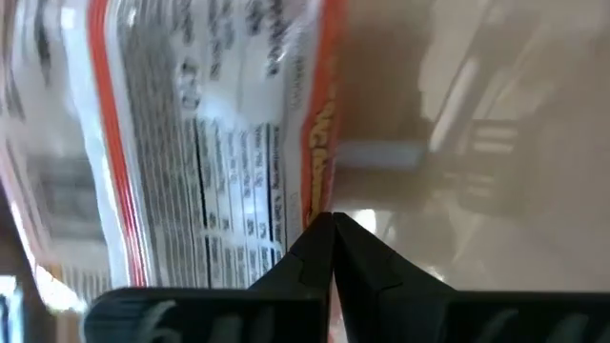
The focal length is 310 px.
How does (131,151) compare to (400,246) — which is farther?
(400,246)

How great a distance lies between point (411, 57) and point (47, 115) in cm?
12.1

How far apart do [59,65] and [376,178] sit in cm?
11.0

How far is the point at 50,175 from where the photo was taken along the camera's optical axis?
0.107 meters

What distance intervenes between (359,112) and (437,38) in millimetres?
34

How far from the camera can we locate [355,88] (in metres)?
0.107

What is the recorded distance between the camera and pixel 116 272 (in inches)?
4.51

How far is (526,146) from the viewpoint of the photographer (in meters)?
0.102

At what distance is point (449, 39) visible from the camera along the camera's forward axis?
0.097m

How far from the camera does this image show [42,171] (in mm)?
107

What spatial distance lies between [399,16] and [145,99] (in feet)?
0.275

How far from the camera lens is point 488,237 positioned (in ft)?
0.371

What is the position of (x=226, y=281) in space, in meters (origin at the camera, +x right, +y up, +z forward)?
(-0.029, -0.039, 0.111)

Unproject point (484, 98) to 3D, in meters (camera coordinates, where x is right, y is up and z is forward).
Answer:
(0.058, 0.025, 0.100)

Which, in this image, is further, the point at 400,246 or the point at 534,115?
the point at 400,246

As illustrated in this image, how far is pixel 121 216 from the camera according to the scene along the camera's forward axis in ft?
0.353

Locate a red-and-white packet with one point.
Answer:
(220, 143)
